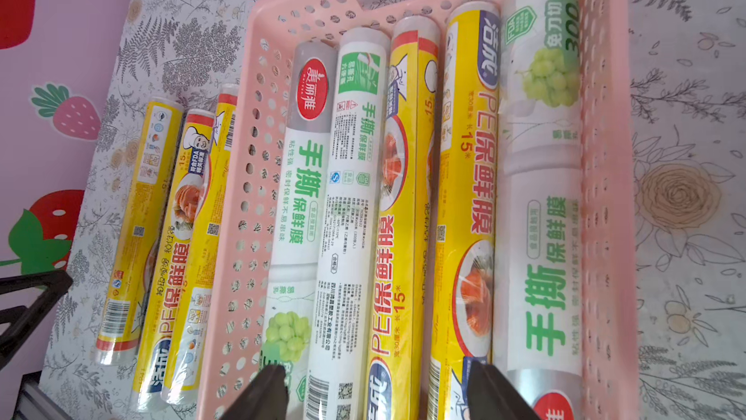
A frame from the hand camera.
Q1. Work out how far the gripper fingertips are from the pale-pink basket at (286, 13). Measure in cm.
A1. 26.8 cm away.

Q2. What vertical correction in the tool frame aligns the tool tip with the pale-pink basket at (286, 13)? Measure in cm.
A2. Go 11.0 cm up.

